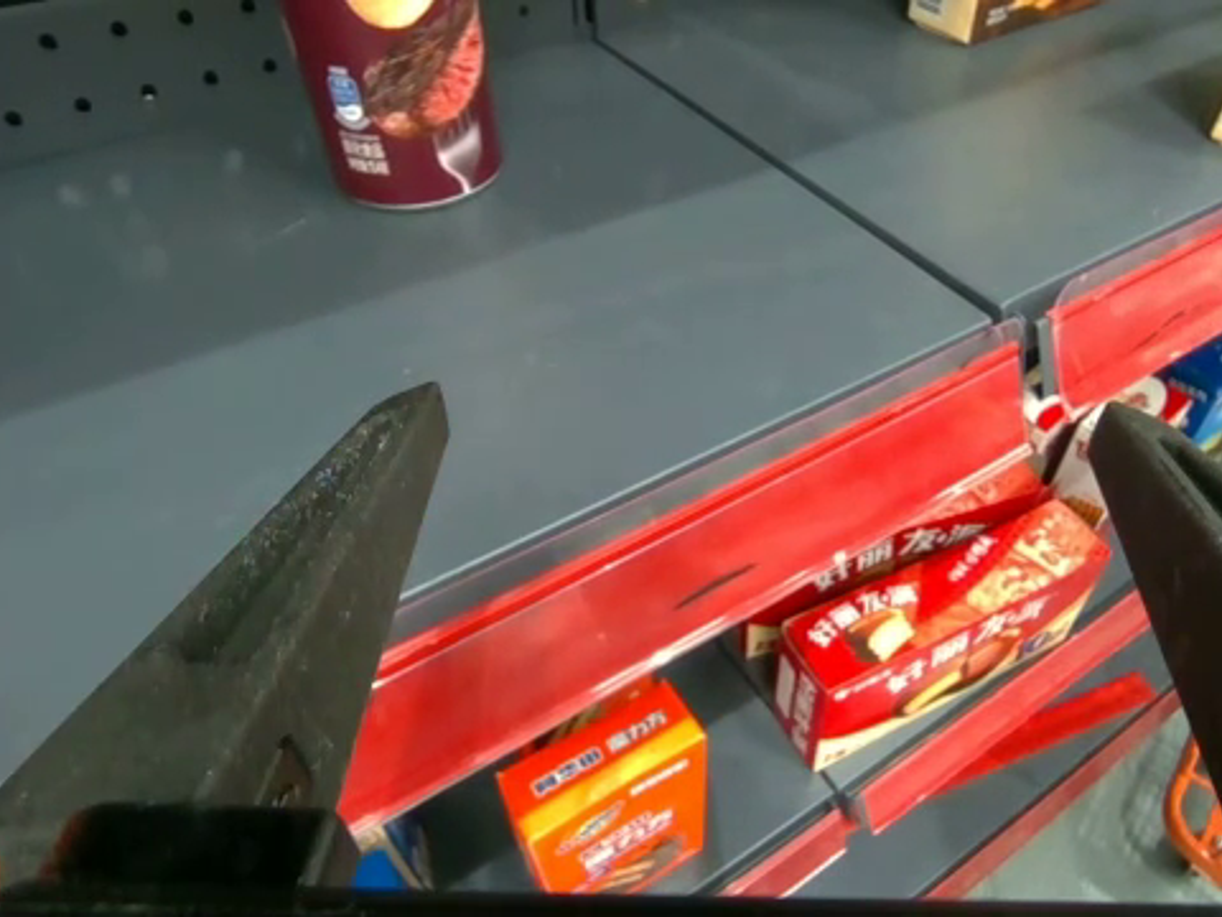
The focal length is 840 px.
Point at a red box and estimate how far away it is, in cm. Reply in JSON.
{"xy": [902, 645], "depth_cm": 53.0}
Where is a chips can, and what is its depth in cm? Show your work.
Pixel: (388, 52)
Opposite edges: (316, 110), (485, 85)
Span in the image = √((485 − 316)² + (110 − 85)²) = 171 px
True span ≈ 5.8 cm
Distance = focal length × true span / span in the image = 840 × 5.8 / 171 = 28.5 cm
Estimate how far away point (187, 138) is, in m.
0.347
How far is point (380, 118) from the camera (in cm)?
28.1
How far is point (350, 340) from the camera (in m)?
0.259
